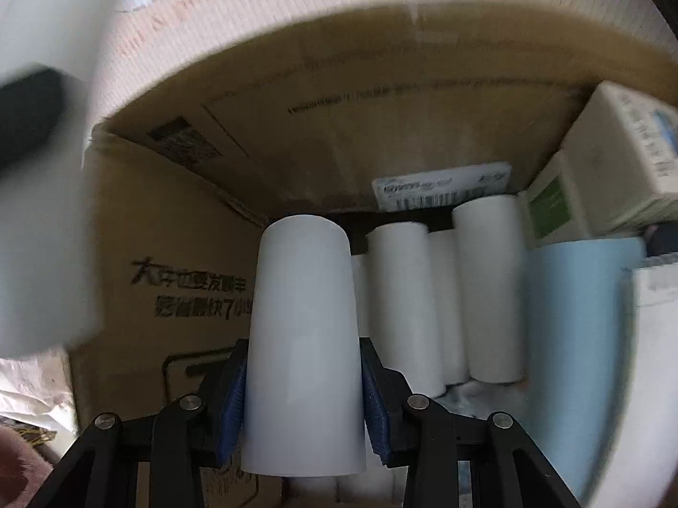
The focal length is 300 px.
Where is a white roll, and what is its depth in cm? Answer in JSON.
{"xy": [303, 423], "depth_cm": 8.1}
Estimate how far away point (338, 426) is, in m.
0.082
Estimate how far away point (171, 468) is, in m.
0.050
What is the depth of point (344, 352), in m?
0.096
